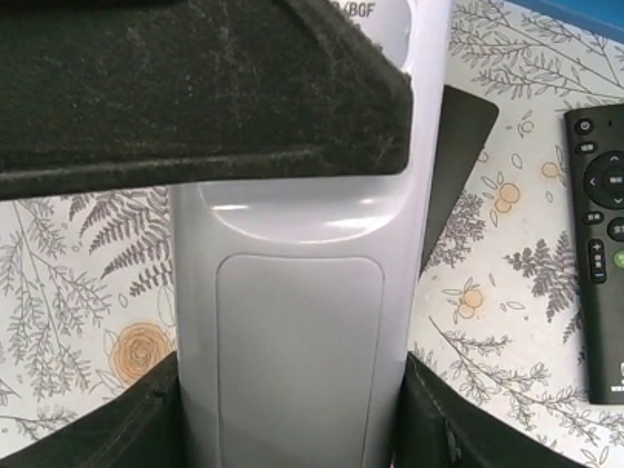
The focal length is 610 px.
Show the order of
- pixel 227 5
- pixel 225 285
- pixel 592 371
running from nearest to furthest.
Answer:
pixel 227 5, pixel 225 285, pixel 592 371

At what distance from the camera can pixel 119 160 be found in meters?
0.079

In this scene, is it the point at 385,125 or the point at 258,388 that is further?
the point at 258,388

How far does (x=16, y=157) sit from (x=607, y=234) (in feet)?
0.960

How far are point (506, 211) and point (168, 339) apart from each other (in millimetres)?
203

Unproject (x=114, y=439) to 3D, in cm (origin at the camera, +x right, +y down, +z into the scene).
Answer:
(-2.9, 3.0, 8.7)

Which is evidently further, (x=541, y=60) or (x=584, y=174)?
(x=541, y=60)

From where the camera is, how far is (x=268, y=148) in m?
0.082

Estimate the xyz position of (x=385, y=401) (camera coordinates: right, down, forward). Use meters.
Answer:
(0.014, 0.031, 0.111)

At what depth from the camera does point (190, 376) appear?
0.109 m

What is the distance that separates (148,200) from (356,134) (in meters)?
0.303

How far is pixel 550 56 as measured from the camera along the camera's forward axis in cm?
33.7

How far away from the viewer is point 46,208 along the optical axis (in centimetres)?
37.9

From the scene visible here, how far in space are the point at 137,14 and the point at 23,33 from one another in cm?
1.4

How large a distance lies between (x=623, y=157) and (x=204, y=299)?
10.79 inches

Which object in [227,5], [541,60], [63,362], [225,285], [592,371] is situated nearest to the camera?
[227,5]

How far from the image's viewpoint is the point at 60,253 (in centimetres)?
37.2

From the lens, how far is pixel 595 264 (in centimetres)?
30.1

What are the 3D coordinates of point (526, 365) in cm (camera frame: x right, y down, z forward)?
(11.1, 6.9, 31.2)

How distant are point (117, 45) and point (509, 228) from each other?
282 mm

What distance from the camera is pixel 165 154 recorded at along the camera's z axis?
8.0 cm

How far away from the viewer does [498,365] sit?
315 mm

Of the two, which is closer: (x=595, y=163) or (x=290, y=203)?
(x=290, y=203)
